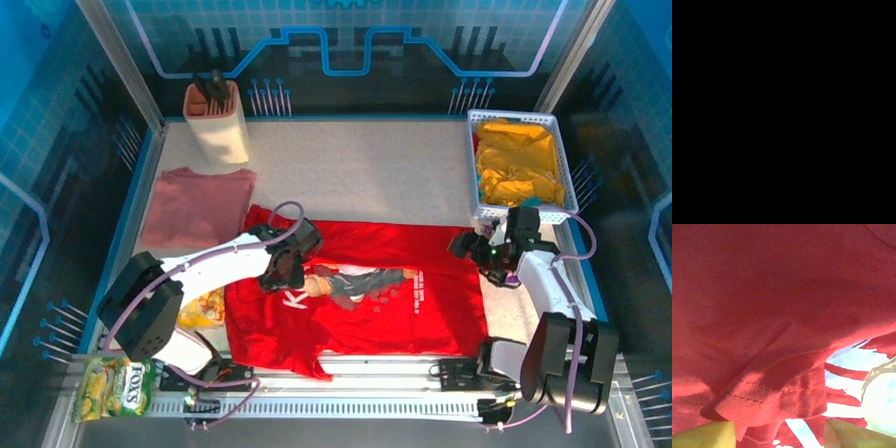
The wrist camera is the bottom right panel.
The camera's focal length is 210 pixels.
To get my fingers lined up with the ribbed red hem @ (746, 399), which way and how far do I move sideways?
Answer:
0.6 inches to the left.
